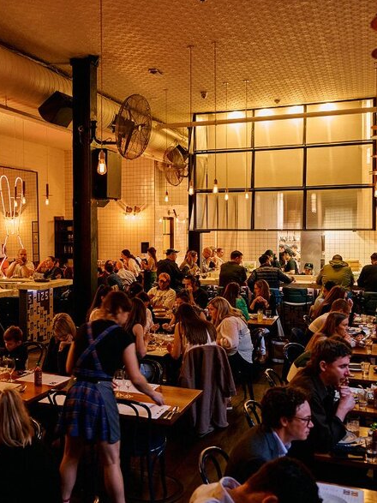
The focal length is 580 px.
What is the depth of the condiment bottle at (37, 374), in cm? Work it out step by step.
Edges: (38, 365), (38, 386)
Actual size: about 17.6 cm
Apparent size = 386 - 365 = 21 px
Distance from the camera = focal length * actual size / apparent size = 580 * 17.6 / 21 = 486.1 cm
